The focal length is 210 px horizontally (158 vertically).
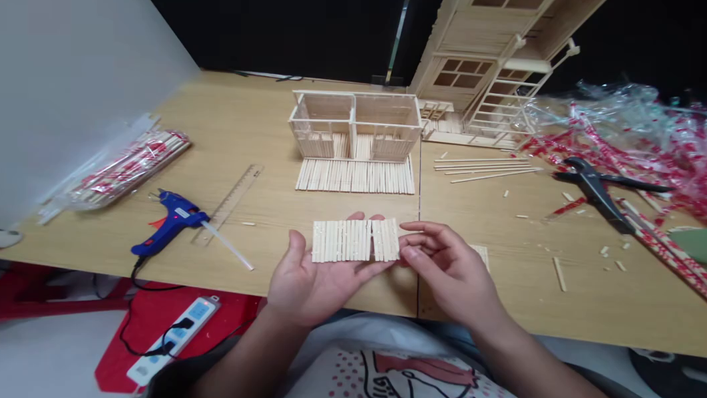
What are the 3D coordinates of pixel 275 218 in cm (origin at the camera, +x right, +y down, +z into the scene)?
(-13.1, 4.2, 35.1)

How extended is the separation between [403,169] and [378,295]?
0.276 m

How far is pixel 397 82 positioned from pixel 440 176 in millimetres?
361

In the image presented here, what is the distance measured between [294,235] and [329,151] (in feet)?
0.713

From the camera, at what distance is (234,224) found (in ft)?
1.133

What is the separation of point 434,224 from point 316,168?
0.253m

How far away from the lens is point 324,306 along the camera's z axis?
228 millimetres

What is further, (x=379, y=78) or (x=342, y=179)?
(x=379, y=78)

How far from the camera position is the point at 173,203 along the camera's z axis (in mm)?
336

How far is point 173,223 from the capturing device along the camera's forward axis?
0.323 meters

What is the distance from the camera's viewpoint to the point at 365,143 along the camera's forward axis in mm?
419

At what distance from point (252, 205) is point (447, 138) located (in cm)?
42.5

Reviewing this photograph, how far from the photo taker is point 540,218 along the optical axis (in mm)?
372

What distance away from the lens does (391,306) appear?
0.957ft

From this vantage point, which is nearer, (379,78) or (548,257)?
(548,257)

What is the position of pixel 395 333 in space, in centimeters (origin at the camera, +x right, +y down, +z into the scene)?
(6.2, 26.5, 32.8)

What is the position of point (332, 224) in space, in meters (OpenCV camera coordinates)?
(-0.025, 0.039, 0.252)

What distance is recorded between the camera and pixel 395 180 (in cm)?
38.7

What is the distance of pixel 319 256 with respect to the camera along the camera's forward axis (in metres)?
0.240

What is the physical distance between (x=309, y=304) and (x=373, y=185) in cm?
25.0

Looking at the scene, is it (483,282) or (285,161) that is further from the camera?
(285,161)

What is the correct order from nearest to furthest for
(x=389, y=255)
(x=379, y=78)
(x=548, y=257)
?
(x=389, y=255)
(x=548, y=257)
(x=379, y=78)

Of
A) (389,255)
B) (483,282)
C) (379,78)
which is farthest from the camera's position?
(379,78)
